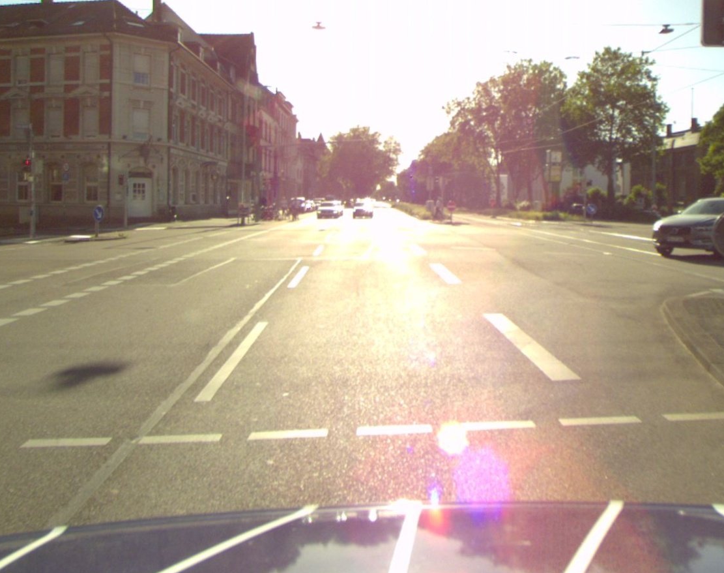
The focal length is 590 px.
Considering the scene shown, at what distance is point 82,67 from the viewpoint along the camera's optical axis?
117ft

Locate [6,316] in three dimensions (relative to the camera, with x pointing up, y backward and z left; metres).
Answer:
(-0.37, -9.33, 5.13)

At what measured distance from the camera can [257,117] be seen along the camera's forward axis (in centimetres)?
6123

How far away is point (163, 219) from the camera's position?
37645 mm

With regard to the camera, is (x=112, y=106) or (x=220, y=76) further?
(x=220, y=76)

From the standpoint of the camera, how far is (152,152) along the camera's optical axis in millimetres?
36674

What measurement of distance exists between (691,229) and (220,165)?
40.8 metres

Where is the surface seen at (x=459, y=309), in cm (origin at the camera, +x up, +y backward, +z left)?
(-30, -861, -145)

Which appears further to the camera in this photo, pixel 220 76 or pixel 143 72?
pixel 220 76

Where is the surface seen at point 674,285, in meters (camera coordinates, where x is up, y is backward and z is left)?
(0.02, -10.36, -5.68)

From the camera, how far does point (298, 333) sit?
7638 millimetres

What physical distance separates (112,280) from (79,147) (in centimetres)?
2735

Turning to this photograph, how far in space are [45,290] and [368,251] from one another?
8835mm

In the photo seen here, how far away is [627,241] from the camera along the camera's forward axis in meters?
20.3

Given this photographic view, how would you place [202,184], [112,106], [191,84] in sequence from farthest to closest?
[202,184] → [191,84] → [112,106]

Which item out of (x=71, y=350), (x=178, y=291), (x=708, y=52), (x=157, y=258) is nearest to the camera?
(x=708, y=52)

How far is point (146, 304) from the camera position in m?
9.94

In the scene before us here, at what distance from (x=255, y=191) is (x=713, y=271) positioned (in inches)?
1633

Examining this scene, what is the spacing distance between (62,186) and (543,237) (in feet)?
113

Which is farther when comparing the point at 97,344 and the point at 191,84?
the point at 191,84

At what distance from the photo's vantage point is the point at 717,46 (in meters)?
6.07

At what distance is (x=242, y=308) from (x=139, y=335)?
6.28 ft

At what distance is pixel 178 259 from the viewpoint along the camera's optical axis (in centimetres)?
1684
